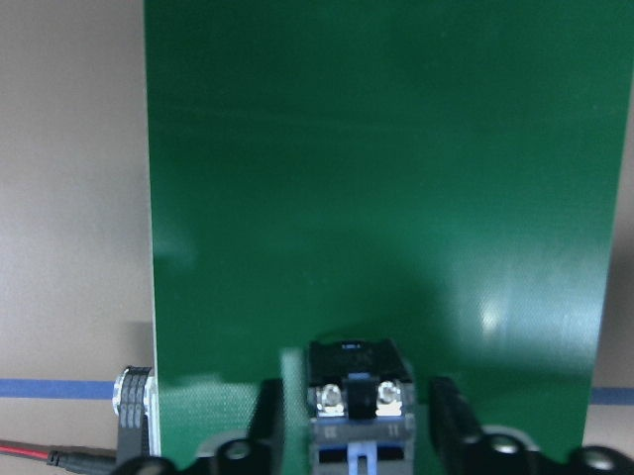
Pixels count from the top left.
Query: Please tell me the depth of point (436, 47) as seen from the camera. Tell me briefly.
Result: Around 13.8 cm.
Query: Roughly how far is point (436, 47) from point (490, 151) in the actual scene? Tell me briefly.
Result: Straight line: 3.6 cm.
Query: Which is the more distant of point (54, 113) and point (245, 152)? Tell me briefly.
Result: Point (54, 113) is farther.
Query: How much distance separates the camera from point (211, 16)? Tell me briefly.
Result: About 13.6 cm.
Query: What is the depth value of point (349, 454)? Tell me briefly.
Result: Close to 13.2 cm.
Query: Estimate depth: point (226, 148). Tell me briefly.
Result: Depth: 14.3 cm.
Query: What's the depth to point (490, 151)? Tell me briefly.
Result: Roughly 14.3 cm.
